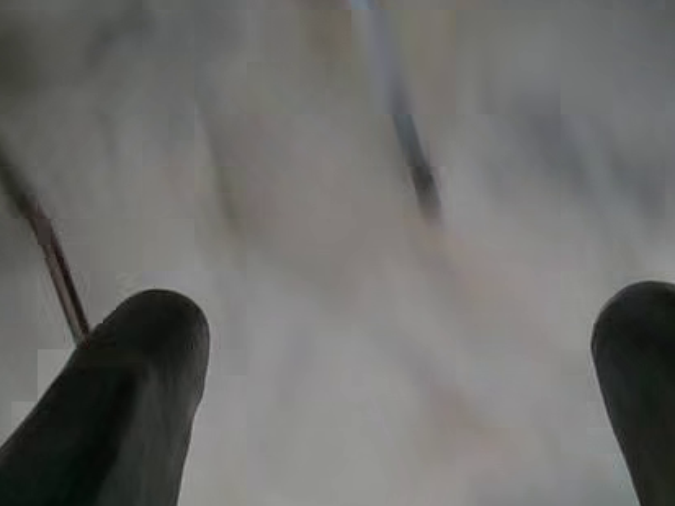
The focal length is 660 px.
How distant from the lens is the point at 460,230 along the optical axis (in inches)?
29.14

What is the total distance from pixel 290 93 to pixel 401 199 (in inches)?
8.04

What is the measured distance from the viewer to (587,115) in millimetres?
769

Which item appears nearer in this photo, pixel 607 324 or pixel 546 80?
pixel 607 324

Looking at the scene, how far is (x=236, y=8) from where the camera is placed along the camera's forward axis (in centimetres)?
89.7

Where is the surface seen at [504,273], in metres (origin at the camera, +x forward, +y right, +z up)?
(0.707, 0.181, -0.023)

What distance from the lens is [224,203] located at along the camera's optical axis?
0.819 metres

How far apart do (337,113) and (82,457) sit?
2.564 feet

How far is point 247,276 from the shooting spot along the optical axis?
78.8 cm

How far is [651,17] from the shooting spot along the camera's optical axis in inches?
31.47

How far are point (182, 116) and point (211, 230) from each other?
16.5cm

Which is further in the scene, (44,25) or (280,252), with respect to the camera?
(44,25)

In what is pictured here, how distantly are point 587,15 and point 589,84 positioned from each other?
94mm

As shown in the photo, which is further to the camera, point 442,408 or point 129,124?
point 129,124

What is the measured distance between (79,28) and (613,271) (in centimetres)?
79.0

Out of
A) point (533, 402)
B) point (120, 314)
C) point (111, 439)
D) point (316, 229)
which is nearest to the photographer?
point (111, 439)

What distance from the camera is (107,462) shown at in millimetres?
63

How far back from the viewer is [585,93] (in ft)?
2.553

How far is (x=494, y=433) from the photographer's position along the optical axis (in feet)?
2.101

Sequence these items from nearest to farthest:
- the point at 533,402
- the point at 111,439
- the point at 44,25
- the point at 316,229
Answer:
the point at 111,439 < the point at 533,402 < the point at 316,229 < the point at 44,25

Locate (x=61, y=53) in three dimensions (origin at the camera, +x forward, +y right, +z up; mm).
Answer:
(953, -390, 282)

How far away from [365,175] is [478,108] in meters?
0.156

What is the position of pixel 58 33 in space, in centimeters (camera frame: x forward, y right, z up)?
(96.6, -40.0, 31.4)
